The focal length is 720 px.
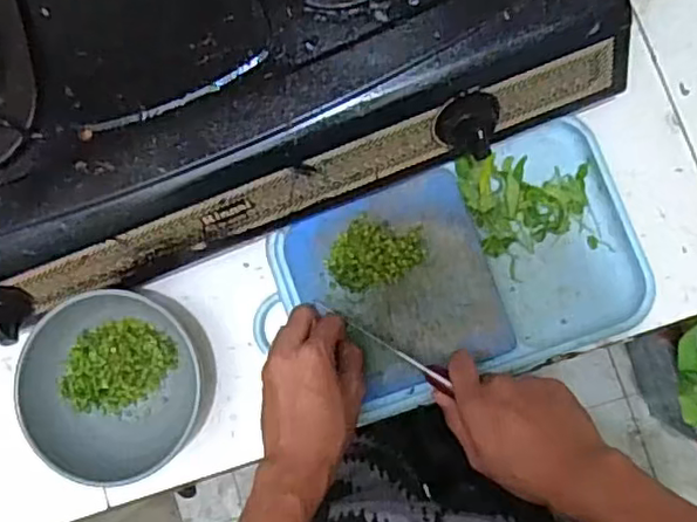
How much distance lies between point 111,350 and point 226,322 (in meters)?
0.104

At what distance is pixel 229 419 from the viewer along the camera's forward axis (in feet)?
2.163

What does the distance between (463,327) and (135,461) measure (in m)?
0.314

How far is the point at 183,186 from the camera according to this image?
571 millimetres

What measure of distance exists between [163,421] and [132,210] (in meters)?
0.205

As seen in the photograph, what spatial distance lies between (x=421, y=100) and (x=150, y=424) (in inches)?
14.78

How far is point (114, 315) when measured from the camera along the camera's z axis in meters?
0.654

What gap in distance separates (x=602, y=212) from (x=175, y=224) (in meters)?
0.366

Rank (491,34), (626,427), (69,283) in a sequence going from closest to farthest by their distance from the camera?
(491,34) < (69,283) < (626,427)

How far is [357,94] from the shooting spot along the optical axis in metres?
0.557

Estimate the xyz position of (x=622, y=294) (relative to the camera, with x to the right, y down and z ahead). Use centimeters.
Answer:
(23.5, 2.9, 62.4)

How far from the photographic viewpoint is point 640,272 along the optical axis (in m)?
0.620

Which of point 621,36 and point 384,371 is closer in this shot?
point 621,36

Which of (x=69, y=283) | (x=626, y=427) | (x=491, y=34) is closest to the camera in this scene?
(x=491, y=34)

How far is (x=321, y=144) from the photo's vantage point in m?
0.570

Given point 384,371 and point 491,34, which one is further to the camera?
point 384,371

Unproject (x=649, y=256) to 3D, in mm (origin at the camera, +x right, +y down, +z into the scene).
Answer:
(265, -4, 641)

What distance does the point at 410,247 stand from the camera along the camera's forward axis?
2.057ft

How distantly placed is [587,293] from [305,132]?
283 mm

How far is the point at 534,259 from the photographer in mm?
643

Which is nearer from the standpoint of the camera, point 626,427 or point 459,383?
point 459,383

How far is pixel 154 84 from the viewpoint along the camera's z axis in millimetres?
568

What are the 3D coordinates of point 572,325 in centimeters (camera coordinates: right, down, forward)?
(19.4, 5.6, 63.1)
